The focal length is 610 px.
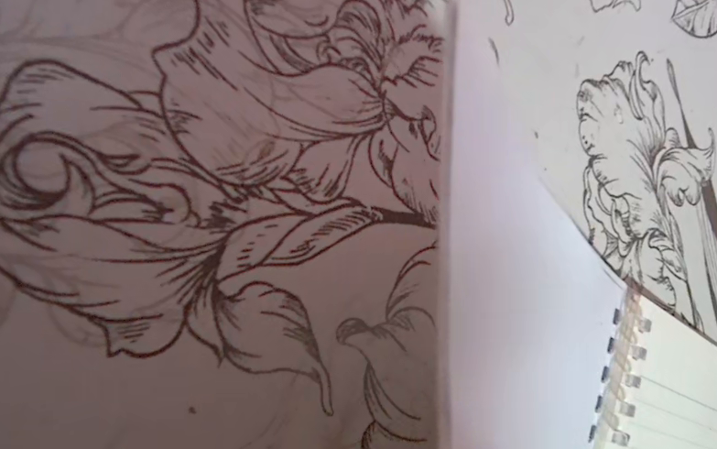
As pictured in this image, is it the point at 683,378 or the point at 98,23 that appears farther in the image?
the point at 683,378

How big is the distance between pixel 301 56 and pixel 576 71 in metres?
0.104

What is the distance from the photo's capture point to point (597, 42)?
20.3 centimetres

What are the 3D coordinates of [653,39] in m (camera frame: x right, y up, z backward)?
(0.116, 0.068, -0.225)

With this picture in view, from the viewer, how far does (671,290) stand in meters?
0.242

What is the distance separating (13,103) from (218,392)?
0.063 m

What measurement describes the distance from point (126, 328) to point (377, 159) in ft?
0.213

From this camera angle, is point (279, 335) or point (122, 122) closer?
point (122, 122)

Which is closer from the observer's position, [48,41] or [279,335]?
[48,41]

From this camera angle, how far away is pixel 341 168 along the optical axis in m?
0.148

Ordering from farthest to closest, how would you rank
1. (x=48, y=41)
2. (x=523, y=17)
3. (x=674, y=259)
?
1. (x=674, y=259)
2. (x=523, y=17)
3. (x=48, y=41)

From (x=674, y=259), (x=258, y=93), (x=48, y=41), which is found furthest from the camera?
(x=674, y=259)

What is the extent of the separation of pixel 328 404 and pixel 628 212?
136 millimetres

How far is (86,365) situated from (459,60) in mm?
110

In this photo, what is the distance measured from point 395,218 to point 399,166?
0.49 inches

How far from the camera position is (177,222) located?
0.127 m

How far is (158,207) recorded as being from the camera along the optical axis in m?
0.125

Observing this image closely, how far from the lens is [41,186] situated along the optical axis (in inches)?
4.51

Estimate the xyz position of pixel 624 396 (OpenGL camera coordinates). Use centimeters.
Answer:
(10.1, -6.1, -22.3)

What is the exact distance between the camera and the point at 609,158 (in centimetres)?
21.1

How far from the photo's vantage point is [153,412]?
127mm

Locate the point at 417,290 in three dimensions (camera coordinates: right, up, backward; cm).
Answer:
(1.6, -1.6, -16.3)

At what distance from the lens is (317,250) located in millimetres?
145
